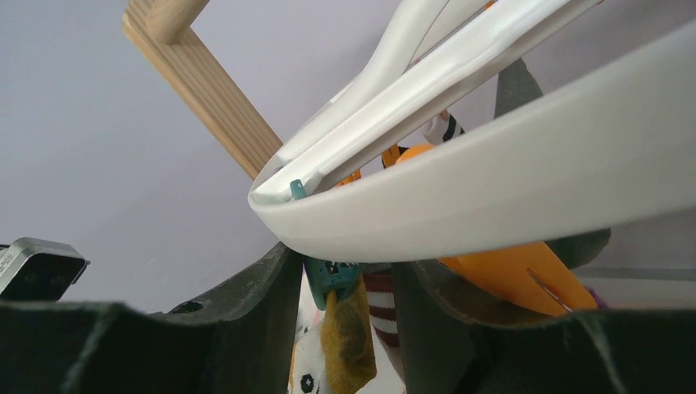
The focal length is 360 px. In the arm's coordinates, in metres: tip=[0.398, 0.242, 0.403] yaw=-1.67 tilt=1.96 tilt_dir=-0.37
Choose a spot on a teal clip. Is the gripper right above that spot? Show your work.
Teal clip: at (331, 273)
Going straight down, the gripper lands at: (347, 237)
Gap right in the image: about -0.008 m
Gap up in the image: about -0.017 m
Image right, in the arm's axes = (cos(yaw), sin(yaw)) = (cos(-1.67), sin(-1.67)) = (-0.099, -0.995)
Image up, in the arm's axes = (-sin(yaw), cos(yaw)) = (0.995, -0.099)
Move = gap right * image right + gap up * image up = -0.008 * (-0.099, -0.995) + (-0.017) * (0.995, -0.099) = (-0.016, 0.010) m
Goal = tip + move = (0.398, 0.242) + (-0.016, 0.010) = (0.382, 0.252) m
Length of the move = sqrt((-0.016)^2 + 0.010^2) = 0.019 m
Lined up (within 0.02 m)? 0.019 < 0.02, so yes
